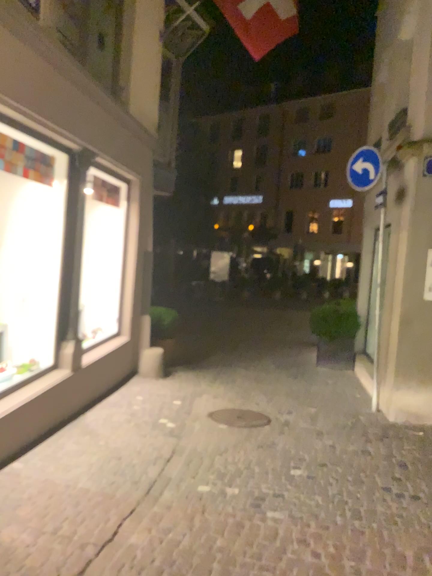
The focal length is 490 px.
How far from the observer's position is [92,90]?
4988 mm

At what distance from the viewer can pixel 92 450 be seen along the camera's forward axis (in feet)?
13.9

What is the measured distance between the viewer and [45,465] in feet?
12.5

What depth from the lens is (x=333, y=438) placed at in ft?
15.8

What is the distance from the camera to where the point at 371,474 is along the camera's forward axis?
4.02 meters

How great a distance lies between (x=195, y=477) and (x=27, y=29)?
3554 mm

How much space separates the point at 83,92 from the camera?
186 inches

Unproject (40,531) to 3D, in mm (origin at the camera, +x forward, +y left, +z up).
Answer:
(2895, 1038, -1482)

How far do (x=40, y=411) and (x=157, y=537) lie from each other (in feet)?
6.36

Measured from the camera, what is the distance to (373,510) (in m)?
3.43

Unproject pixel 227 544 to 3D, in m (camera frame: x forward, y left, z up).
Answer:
(2.90, -0.07, -1.57)

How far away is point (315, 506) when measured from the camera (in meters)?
3.44

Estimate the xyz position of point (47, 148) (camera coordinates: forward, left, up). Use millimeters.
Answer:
(4312, 1486, 1179)

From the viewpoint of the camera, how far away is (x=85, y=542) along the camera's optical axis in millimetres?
2836
